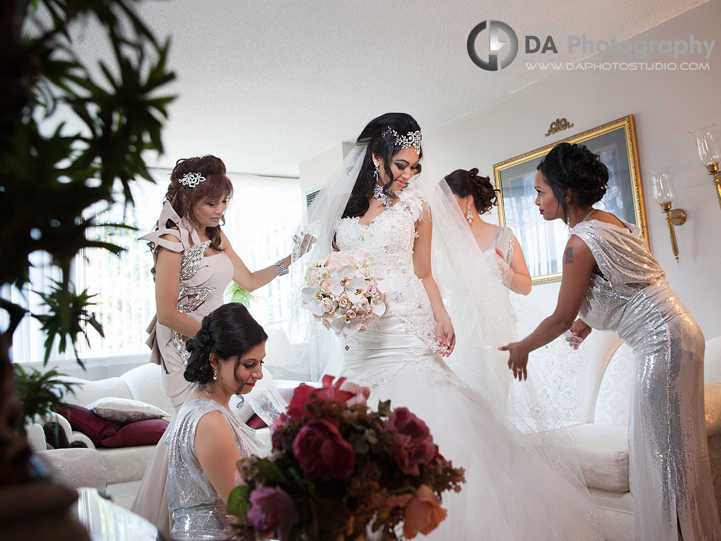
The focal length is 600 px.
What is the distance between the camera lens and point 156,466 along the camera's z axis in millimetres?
2229

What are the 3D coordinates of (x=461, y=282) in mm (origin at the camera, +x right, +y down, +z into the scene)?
(500, 59, 2958)

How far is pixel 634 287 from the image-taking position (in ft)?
8.14

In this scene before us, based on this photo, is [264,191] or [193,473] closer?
[193,473]

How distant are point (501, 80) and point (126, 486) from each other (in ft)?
15.5

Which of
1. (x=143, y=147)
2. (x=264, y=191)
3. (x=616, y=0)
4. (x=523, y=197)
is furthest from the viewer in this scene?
(x=264, y=191)

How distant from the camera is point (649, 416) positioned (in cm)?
236

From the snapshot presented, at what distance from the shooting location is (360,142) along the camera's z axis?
2938 millimetres

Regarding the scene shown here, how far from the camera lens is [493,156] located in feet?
20.2

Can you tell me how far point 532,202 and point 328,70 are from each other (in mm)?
2263

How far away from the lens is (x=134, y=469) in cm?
474

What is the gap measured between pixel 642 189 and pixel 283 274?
319 cm

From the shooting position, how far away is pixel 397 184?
280 cm

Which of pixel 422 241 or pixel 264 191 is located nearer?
pixel 422 241

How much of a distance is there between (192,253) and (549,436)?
1764mm

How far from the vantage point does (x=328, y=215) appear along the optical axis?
293cm

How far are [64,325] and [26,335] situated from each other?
24.2ft

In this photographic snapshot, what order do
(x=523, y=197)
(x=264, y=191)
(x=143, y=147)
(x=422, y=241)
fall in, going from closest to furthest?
(x=143, y=147), (x=422, y=241), (x=523, y=197), (x=264, y=191)

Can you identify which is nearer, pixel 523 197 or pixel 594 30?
pixel 594 30

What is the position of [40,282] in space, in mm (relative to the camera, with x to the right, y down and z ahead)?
(-471, 18, 887)

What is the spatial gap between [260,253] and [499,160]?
4010 millimetres

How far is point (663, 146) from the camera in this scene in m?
4.63

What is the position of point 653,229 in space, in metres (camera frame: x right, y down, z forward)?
(2.32, -0.32, 4.73)
